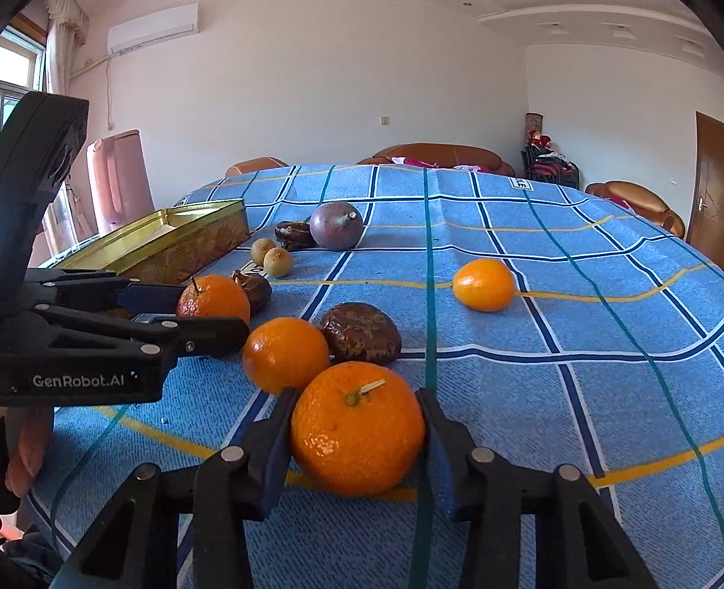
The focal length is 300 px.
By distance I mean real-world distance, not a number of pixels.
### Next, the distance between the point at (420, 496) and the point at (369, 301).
roughly 13.5 centimeters

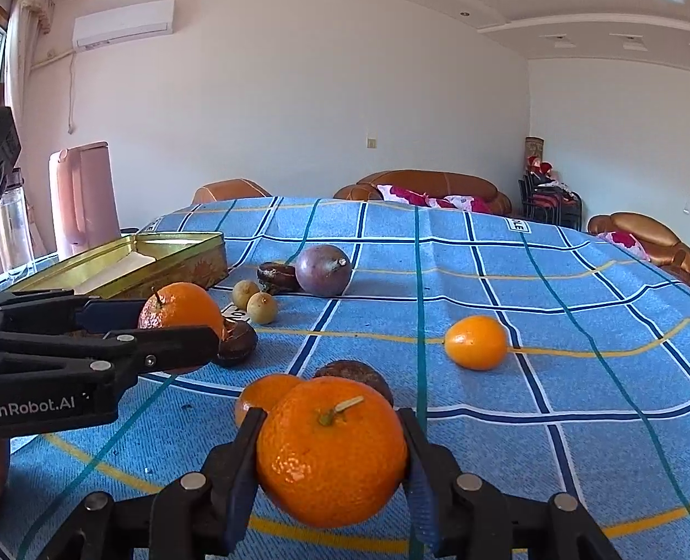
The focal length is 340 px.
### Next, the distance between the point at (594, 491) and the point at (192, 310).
roughly 21.3 centimeters

